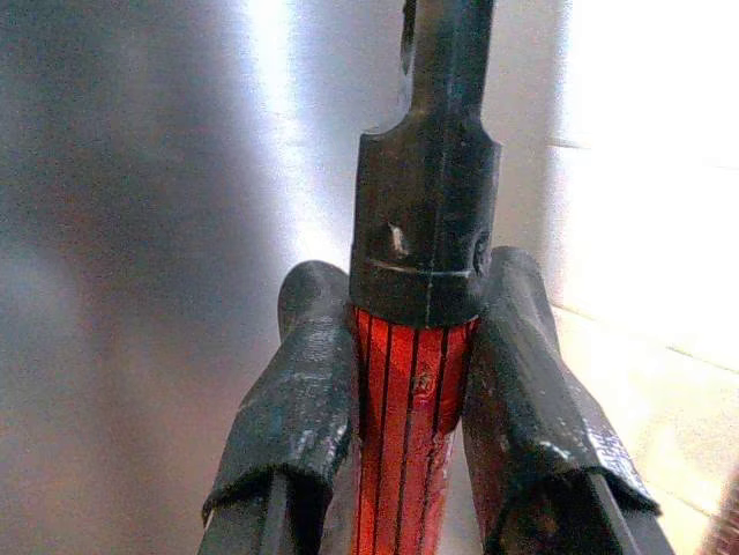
Question: Taking the spot at 700,342 as the closer one, how much farther is the spot at 606,340? [inches]
Answer: How much farther the spot at 606,340 is than the spot at 700,342 from the camera: 3.6 inches.

Question: need distance the spot at 348,448 to the spot at 490,346
[inches]
Answer: In the real scene, the spot at 348,448 and the spot at 490,346 are separated by 1.0 inches, point to point.

Question: How far into the scene is the spot at 314,316, counting from the camera? [inches]
Answer: Along the camera's viewing axis, the spot at 314,316 is 3.1 inches out.

Question: Estimate how far from the lens the spot at 349,326 is. [inches]
Answer: The spot at 349,326 is at a depth of 3.1 inches.

Question: Are the camera and the spot at 490,346 separated by more than 1.3 inches?
Answer: yes

Question: Estimate the camera's range to the spot at 415,34. [inches]
Answer: The spot at 415,34 lies at roughly 2.4 inches from the camera.

